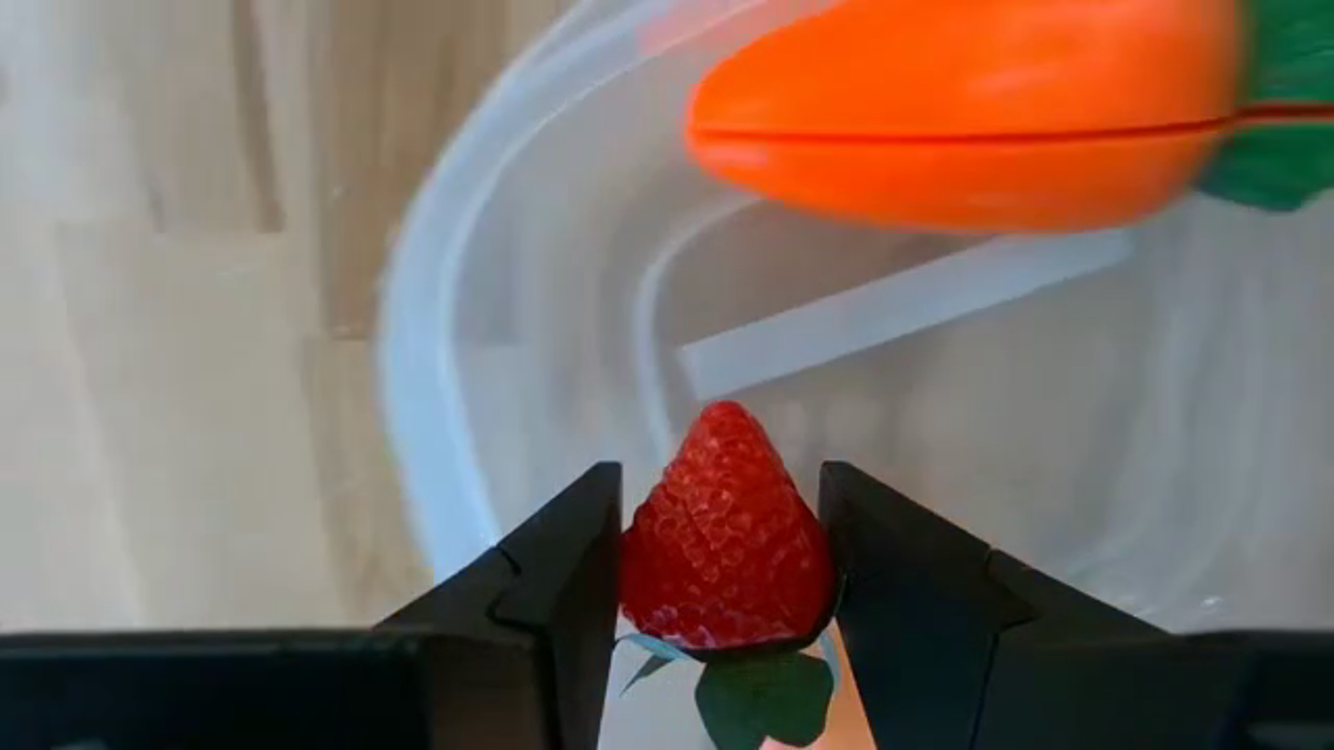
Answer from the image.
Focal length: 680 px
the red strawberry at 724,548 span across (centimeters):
2.5
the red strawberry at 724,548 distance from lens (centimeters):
8.6
